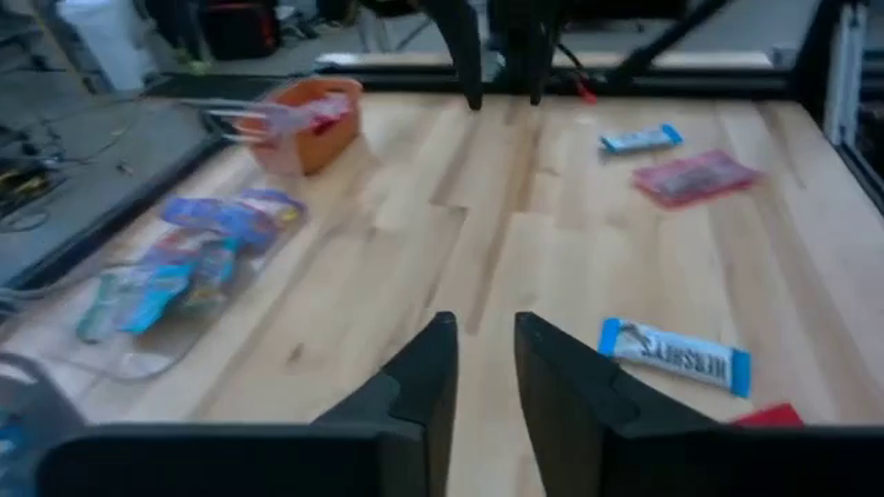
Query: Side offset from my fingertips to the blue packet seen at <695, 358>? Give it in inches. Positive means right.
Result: 5.9
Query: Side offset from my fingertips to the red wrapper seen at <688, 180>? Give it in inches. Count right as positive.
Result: 9.1
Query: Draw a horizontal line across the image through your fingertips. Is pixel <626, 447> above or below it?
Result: below
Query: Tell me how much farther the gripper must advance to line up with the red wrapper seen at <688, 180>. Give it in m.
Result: 0.348
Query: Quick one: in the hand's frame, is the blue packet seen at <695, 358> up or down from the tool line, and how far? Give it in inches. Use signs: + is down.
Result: 4.2
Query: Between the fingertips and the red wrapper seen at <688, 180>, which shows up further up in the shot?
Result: the red wrapper seen at <688, 180>
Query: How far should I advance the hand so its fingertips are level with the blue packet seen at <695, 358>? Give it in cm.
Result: 15.1
